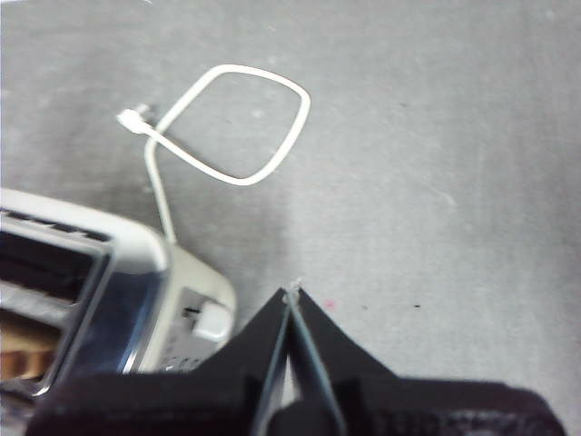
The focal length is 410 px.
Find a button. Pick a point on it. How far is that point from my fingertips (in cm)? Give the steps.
Where the fingertips would meet: at (297, 295), depth ≈ 13.4 cm
Button: at (211, 320), depth ≈ 30.2 cm
Ahead = object depth − fingertip depth = 30.2 − 13.4 = 16.8 cm
Right of the fingertips ≈ -6.3 cm
Down from the fingertips ≈ 5.0 cm
Straight-line distance = √(ahead² + right² + down²) = √(16.8² + (-6.3)² + 5.0²) = 18.6 cm
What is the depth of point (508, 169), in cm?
45.9
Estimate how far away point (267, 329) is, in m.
0.10
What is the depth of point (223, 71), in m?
0.57
